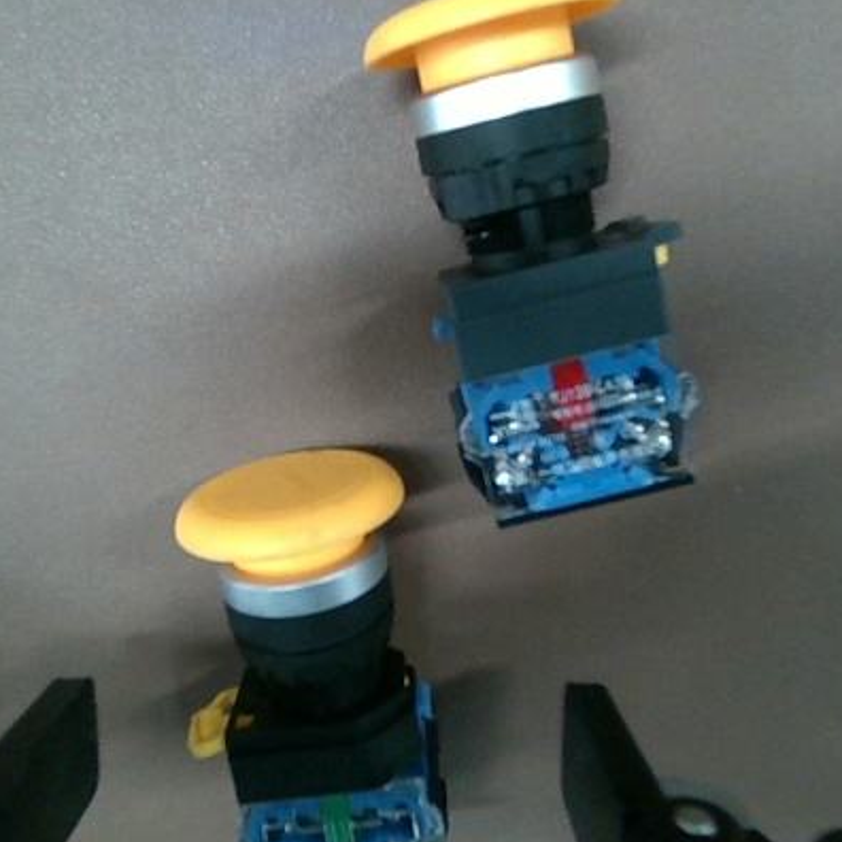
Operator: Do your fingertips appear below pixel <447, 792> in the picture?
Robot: no
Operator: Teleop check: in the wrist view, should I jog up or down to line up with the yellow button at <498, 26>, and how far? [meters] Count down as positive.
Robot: -0.119
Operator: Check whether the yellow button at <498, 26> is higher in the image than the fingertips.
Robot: yes
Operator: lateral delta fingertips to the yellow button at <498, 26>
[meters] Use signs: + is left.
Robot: -0.026
